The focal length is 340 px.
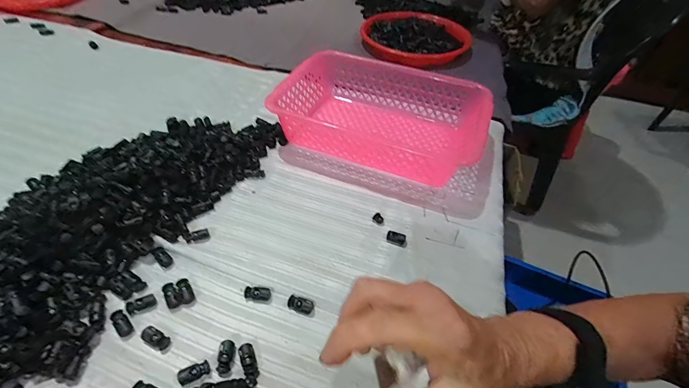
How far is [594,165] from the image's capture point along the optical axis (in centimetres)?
95.3

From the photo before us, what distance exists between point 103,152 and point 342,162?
327 millimetres

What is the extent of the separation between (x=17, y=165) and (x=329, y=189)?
43.3 centimetres

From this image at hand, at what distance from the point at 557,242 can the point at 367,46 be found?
2.395 ft

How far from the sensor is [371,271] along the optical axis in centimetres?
39.0

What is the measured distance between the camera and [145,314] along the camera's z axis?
340 millimetres

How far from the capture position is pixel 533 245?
99.4 centimetres

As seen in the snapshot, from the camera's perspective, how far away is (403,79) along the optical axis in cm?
55.9

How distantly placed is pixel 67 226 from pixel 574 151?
3.589 feet

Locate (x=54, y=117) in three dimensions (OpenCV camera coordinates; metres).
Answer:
(-0.476, -0.126, 0.550)

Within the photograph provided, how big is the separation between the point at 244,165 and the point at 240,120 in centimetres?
11.4

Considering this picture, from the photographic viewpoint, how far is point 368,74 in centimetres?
57.7

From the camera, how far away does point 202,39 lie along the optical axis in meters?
0.843

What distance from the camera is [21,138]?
507mm

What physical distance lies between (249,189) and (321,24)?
1.814 ft

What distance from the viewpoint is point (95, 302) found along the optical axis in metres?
0.338

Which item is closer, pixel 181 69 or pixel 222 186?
pixel 222 186

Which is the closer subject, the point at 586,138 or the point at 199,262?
the point at 199,262

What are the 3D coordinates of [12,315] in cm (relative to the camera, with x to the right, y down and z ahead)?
(-29.2, 10.7, 29.5)

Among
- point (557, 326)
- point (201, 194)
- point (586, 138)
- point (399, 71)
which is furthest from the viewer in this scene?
point (586, 138)

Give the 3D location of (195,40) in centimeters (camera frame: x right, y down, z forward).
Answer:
(-37.0, -38.0, 84.1)

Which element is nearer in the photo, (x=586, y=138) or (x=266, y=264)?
(x=266, y=264)

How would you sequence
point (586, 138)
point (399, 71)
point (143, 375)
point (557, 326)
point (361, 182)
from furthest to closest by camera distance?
1. point (586, 138)
2. point (399, 71)
3. point (361, 182)
4. point (143, 375)
5. point (557, 326)
